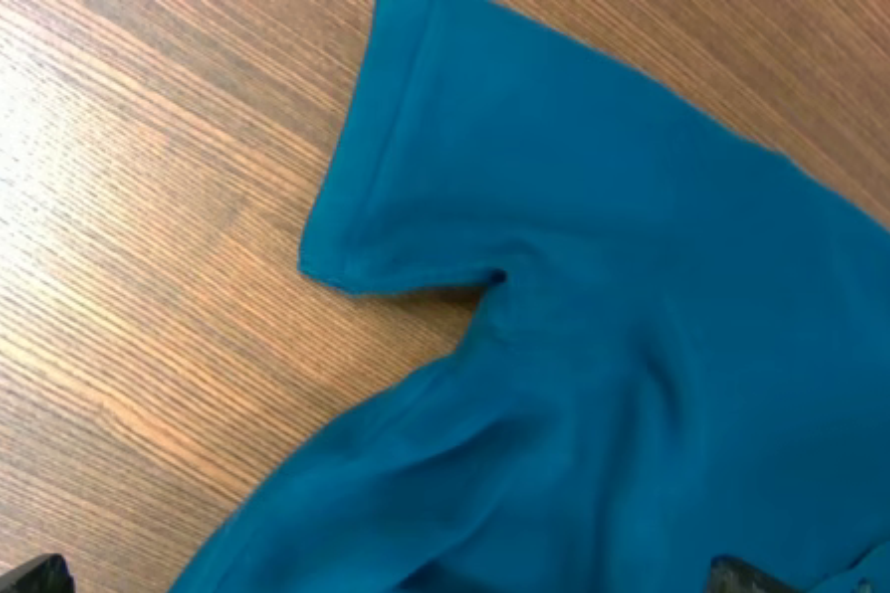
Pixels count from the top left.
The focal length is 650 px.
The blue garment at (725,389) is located 232 mm from the end effector's fingertips.
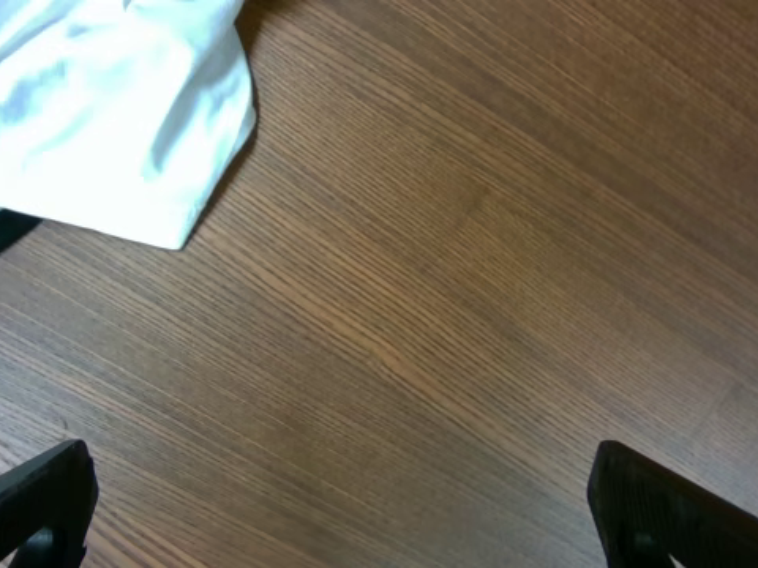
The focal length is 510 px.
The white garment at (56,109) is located 176 mm from the end effector's fingertips.
